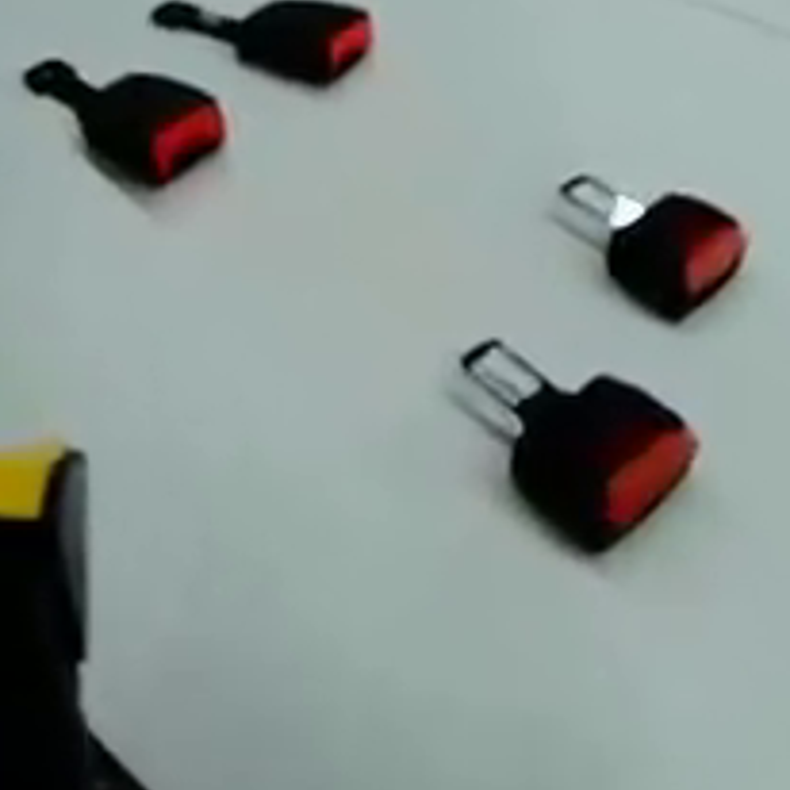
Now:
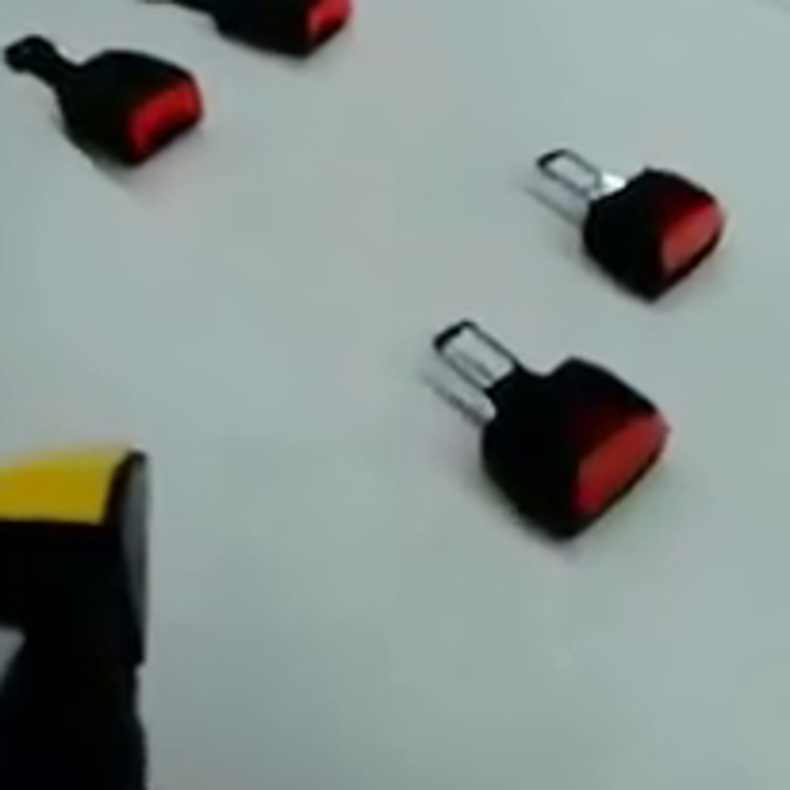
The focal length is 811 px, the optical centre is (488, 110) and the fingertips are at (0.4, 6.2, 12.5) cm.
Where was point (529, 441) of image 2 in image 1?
[558, 458]
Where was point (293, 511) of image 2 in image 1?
[319, 526]
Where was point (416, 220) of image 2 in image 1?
[439, 244]
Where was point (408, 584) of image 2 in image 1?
[437, 599]
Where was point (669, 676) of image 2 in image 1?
[704, 688]
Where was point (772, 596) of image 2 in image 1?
out of view
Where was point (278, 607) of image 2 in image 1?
[302, 620]
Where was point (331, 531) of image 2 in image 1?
[358, 545]
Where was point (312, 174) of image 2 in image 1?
[335, 198]
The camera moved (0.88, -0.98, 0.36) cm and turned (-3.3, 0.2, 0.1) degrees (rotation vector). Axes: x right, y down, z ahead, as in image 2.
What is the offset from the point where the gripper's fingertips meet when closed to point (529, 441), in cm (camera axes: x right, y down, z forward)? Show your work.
Match in image 1: (558, 458)
Lens distortion: noticeable, but triangulation still works here
With the camera's turn undone = (558, 458) rotated by (3.3, -0.2, -0.1) degrees = (554, 404)
Disparity in y = 404 - 441 = -37 px
Pixels from centre = 404 - 110 = 294 px
Depth = (focal length * move down - pixels from centre * move ahead) / disparity = (811 * (-0.98) - 294 * 0.36) / (-37) = (-794.78 - 105.84) / (-37) = -900.62 / (-37) = 24.3 cm
Right of the camera ≈ 1.3 cm
Down from the camera ≈ 10.6 cm
From the fingertips = (right, down, depth) - fingertips = (1.3, 10.6, 24.3) - (0.4, 6.2, 12.5) = (0.9, 4.4, 11.8) cm
Is that point where the fingertips would close? no
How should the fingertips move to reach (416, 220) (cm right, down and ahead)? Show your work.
Match in image 1: (439, 244)
Lens distortion: small
With the camera's turn undone = (439, 244) rotated by (3.3, -0.2, -0.1) degrees = (437, 197)
Disparity in y = 197 - 220 = -23 px
Pixels from centre = 197 - 110 = 87 px
Depth = (focal length * move down - pixels from centre * move ahead) / disparity = (811 * (-0.98) - 87 * 0.36) / (-23) = (-794.78 - 31.32) / (-23) = -826.1 / (-23) = 35.9 cm
Right of the camera = (x - centre x) * depth / focal length = (416 - 488) * 35.9 / 811 = -3.2 cm
Down from the camera = (y - centre y) * depth / focal length = (220 - 110) * 35.9 / 811 = 4.9 cm
From the fingertips = (right, down, depth) - fingertips = (-3.2, 4.9, 35.9) - (0.4, 6.2, 12.5) = (-3.6, -1.3, 23.4) cm
Is that point where the fingertips would close? no
